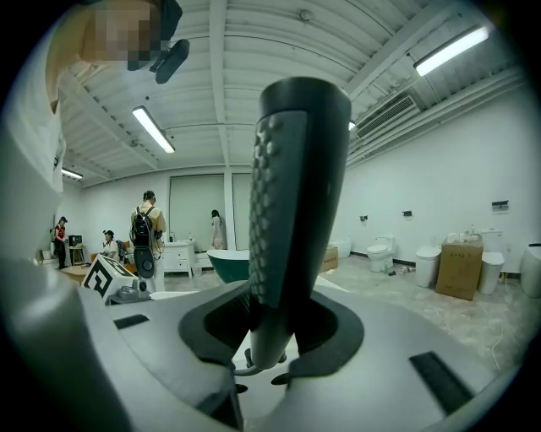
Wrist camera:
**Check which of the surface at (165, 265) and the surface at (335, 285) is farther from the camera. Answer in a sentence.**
As for the surface at (165, 265) and the surface at (335, 285), the farther away is the surface at (165, 265).

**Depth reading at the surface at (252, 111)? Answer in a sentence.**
Along the camera's viewing axis, the surface at (252, 111) is 1.78 m out.

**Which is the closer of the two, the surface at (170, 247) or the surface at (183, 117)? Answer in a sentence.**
In the comparison between the surface at (170, 247) and the surface at (183, 117), the closer to the camera is the surface at (183, 117).

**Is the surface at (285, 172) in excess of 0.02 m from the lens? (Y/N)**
Y

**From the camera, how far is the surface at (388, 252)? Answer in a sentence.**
The distance between the lens and the surface at (388, 252) is 1.91 m.

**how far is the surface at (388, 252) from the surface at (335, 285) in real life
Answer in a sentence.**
A string stretched from the surface at (335, 285) to the surface at (388, 252) would measure 2.02 m.

